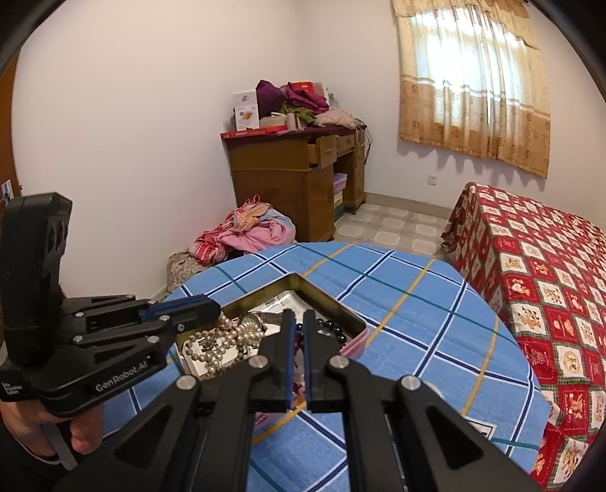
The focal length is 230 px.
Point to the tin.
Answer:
(303,282)

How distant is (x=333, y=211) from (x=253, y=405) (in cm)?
152.6

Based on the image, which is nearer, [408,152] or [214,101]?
[214,101]

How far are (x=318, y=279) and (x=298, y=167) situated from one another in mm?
928

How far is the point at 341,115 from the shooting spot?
1356 mm

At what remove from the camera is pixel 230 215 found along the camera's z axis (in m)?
1.378

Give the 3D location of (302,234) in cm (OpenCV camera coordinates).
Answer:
(3.8, -14.4, 138.4)

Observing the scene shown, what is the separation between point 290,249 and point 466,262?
0.787 m

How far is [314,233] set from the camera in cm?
140.5

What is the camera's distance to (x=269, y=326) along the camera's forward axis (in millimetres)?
307

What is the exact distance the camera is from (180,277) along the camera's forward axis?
1.113 meters

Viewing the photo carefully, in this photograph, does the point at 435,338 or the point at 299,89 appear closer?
the point at 435,338

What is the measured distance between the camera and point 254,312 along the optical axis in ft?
1.030

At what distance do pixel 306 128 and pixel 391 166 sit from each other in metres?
1.208

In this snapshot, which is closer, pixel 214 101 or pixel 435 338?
pixel 435 338

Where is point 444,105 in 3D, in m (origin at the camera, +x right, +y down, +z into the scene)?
(1.213, -1.252, 1.297)

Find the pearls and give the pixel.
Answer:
[227,337]

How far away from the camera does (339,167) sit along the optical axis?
177.4cm

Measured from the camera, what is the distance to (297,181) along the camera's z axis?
3.936ft
